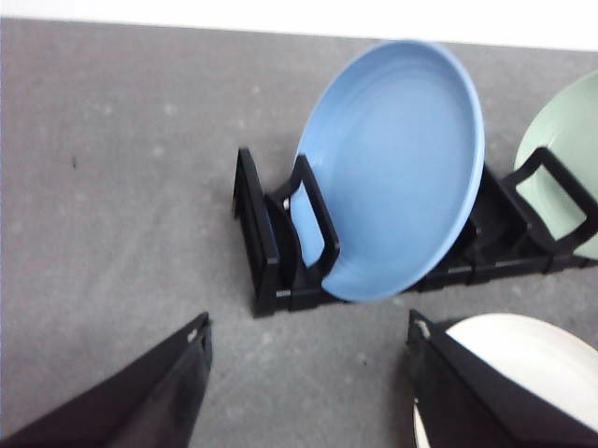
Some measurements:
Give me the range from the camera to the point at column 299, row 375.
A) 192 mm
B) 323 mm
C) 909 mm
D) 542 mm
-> B)
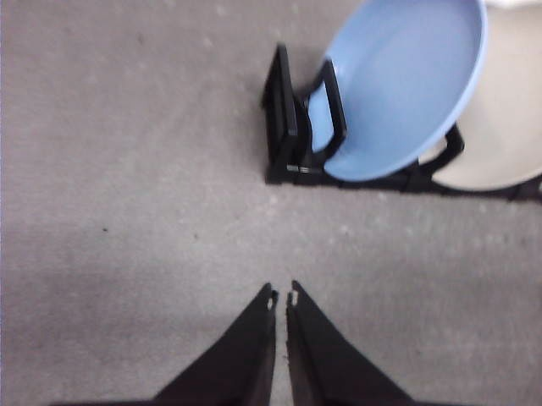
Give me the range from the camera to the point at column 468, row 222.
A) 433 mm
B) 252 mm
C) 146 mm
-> A)
